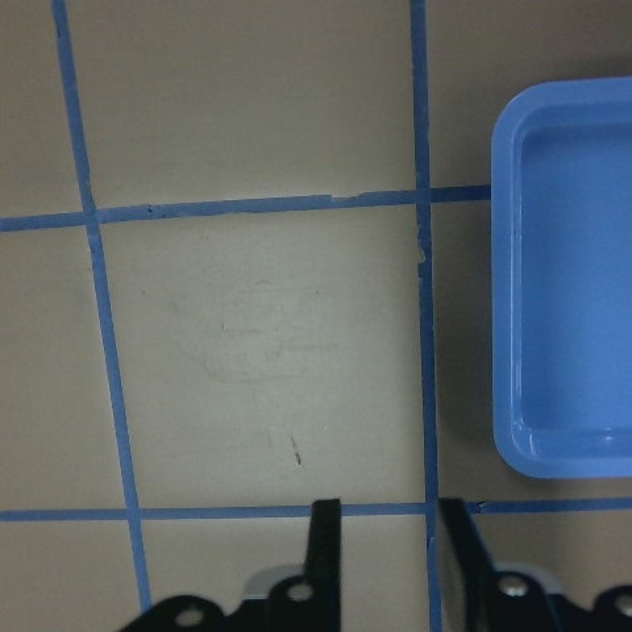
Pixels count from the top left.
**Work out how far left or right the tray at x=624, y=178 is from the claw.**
17.7 cm to the right, roughly.

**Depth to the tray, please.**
Its depth is about 41.2 cm.

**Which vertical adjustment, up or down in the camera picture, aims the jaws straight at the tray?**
Looks like up.

